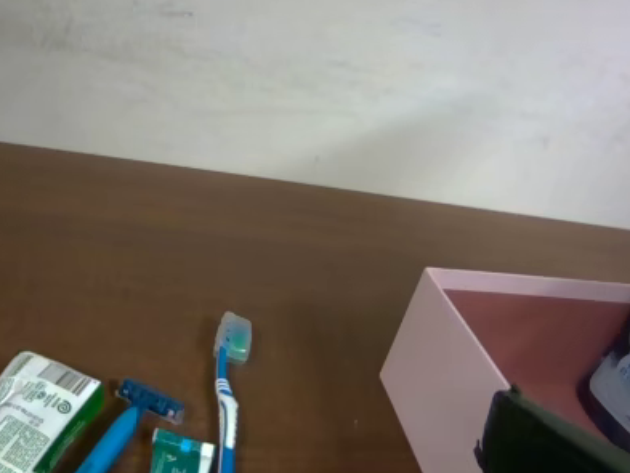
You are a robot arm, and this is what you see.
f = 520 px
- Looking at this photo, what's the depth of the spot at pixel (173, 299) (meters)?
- I'd estimate 0.390 meters.
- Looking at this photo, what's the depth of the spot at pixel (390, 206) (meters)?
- I'd estimate 0.649 meters.
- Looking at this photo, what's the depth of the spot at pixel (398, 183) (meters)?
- I'd estimate 0.670 meters.
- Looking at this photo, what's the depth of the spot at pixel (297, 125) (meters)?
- I'd estimate 0.610 meters.
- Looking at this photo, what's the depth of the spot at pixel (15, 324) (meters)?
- I'd estimate 0.322 meters.
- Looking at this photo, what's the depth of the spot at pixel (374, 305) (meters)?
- I'd estimate 0.451 meters.
